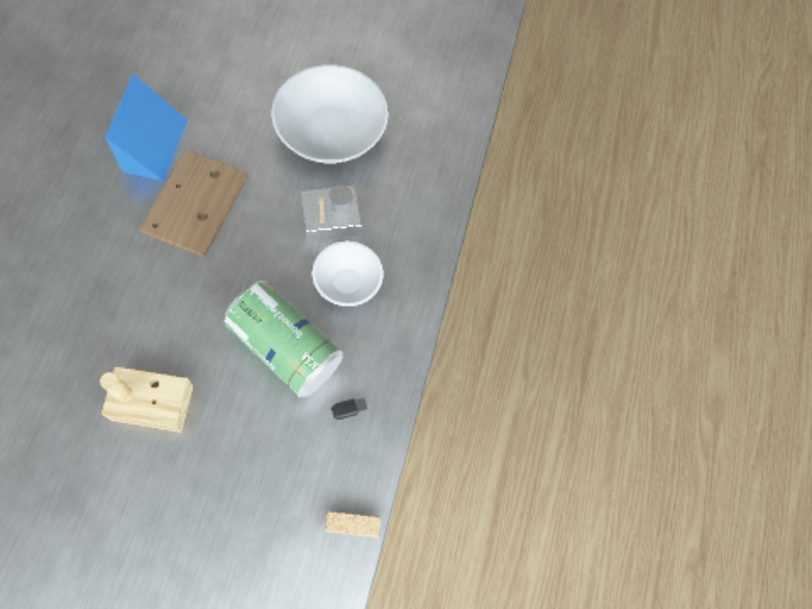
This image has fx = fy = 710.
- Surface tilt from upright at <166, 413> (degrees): 89°
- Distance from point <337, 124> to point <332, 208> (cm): 13.6 centimeters
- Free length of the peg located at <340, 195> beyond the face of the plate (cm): 2.0 centimeters
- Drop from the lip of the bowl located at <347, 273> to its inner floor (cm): 2.2 centimeters
